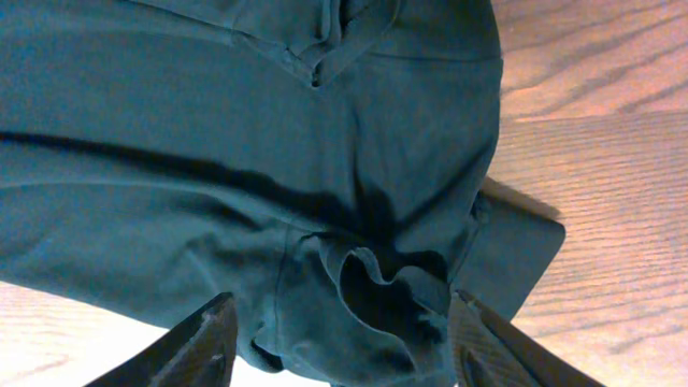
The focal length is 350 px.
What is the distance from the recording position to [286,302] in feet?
0.839

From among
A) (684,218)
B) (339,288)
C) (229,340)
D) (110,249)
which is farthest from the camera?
(110,249)

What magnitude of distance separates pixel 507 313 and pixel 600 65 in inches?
7.28

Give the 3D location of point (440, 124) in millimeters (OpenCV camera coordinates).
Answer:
(70, -47, 244)

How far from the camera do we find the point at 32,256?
0.990 feet

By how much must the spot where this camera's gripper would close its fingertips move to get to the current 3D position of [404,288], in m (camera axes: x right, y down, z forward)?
(0.044, 0.032, 0.145)

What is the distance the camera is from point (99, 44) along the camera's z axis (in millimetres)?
258

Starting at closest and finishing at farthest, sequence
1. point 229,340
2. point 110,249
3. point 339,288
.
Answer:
point 229,340
point 339,288
point 110,249

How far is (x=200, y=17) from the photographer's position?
9.70 inches

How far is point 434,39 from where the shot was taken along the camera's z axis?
0.233 meters

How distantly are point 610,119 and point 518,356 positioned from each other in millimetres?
239

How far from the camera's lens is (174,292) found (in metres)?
0.293

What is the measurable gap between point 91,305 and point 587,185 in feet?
1.350

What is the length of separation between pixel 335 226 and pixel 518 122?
0.147m

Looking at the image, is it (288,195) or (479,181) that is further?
(288,195)

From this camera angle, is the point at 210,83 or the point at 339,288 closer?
the point at 339,288

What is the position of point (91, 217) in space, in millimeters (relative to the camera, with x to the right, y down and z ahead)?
(-207, 21, 288)

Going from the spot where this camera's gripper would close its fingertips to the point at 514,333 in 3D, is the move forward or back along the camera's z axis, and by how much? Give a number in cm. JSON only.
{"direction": "back", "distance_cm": 2.8}

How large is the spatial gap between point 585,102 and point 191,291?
327 millimetres

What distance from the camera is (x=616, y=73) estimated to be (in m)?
0.226

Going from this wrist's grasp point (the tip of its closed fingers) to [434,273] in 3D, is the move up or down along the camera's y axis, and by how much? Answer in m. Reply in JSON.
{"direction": "down", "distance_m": 0.022}

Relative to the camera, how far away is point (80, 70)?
0.264 meters

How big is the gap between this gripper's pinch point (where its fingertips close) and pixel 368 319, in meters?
0.133

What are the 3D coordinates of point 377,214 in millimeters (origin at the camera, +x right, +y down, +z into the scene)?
(27, 17, 258)

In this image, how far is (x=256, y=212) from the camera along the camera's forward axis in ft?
0.881

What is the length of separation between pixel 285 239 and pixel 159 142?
0.123 metres

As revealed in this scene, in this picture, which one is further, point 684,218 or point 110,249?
point 110,249
